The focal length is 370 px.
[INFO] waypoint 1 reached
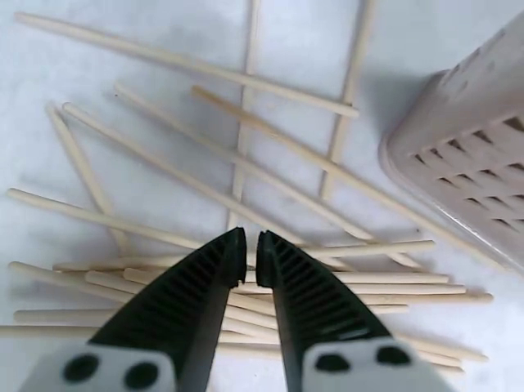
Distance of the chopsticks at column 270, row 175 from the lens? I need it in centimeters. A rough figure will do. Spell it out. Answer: twenty centimetres
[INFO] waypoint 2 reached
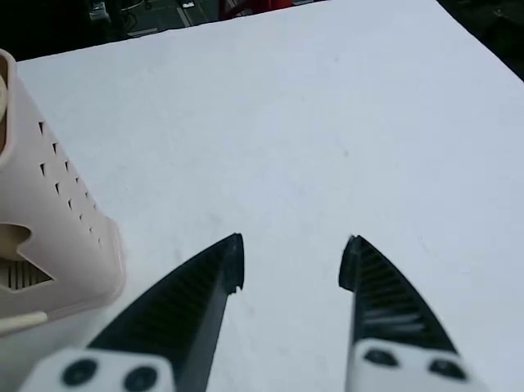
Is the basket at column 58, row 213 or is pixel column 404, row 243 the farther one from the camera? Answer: pixel column 404, row 243
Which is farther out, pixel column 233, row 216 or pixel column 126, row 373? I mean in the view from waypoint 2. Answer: pixel column 233, row 216
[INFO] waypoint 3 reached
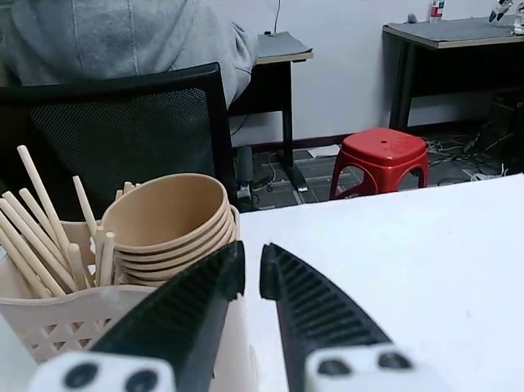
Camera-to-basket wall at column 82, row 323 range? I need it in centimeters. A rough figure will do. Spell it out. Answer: twenty-one centimetres
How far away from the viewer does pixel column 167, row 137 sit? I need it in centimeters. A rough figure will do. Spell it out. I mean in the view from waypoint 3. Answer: sixty-three centimetres
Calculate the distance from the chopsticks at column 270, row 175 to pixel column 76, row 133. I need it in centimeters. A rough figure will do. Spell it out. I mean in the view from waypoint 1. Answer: eleven centimetres
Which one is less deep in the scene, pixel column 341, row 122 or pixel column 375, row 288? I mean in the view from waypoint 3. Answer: pixel column 375, row 288
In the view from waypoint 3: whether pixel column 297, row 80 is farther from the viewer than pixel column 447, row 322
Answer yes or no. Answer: yes
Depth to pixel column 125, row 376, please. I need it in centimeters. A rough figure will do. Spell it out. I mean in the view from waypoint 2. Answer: seven centimetres
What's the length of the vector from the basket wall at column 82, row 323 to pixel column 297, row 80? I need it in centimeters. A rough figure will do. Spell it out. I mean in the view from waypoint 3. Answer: one hundred ninety-eight centimetres
